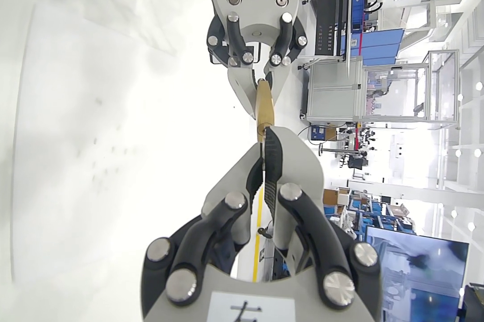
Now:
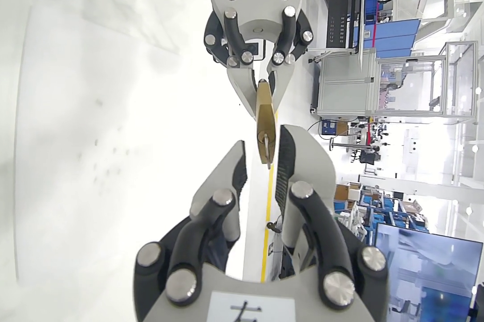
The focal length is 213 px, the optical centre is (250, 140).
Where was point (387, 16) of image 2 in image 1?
[372, 25]
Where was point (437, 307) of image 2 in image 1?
[426, 309]
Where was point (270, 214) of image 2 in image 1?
[261, 219]
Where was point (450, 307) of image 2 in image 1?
[439, 308]
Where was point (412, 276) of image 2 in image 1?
[402, 278]
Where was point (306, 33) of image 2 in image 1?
[300, 38]
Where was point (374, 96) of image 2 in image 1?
[361, 102]
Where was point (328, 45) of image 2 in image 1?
[316, 53]
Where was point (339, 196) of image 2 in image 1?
[328, 201]
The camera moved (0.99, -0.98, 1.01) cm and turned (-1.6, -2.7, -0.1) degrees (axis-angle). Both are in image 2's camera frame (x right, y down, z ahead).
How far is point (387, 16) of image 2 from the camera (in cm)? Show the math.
In image 1: (372, 25)
Lens distortion: too large to triangulate
Depth by eye: about 592.0 cm
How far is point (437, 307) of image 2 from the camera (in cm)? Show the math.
In image 1: (426, 309)
Lens distortion: too large to triangulate
Depth by eye: about 163.1 cm
